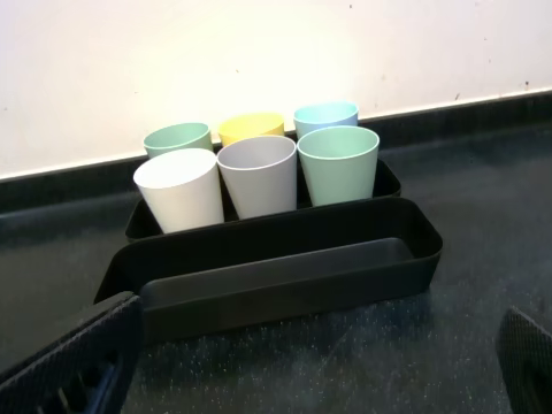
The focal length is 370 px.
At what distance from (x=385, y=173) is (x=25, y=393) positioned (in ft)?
1.146

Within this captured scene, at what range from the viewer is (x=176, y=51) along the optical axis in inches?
17.02

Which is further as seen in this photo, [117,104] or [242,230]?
[117,104]

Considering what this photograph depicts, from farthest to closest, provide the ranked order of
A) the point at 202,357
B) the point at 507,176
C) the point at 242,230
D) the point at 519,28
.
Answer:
the point at 519,28 → the point at 507,176 → the point at 242,230 → the point at 202,357

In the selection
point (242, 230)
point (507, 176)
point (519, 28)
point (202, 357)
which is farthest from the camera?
point (519, 28)

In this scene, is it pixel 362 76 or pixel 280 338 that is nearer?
pixel 280 338

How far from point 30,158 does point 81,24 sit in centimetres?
18.0

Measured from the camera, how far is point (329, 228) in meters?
0.338

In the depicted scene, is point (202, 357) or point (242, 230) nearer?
point (202, 357)

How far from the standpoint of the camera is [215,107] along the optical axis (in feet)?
1.531

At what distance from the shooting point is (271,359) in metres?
0.261

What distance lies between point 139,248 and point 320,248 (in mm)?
160

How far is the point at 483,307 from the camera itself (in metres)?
0.265

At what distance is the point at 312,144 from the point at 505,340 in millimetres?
297

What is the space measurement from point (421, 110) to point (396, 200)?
21.9 centimetres

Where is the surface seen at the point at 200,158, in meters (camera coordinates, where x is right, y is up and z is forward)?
(-0.073, 0.048, 0.372)

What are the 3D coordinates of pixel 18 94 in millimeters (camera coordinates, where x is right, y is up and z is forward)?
(-294, 129, 446)

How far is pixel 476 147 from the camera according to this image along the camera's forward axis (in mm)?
475

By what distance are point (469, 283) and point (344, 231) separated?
11.3cm

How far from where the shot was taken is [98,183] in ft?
1.621

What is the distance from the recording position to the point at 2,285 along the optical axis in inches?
15.12

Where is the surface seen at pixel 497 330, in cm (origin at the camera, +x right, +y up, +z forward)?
(15.4, -8.6, 24.8)

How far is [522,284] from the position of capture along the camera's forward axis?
27.7 centimetres
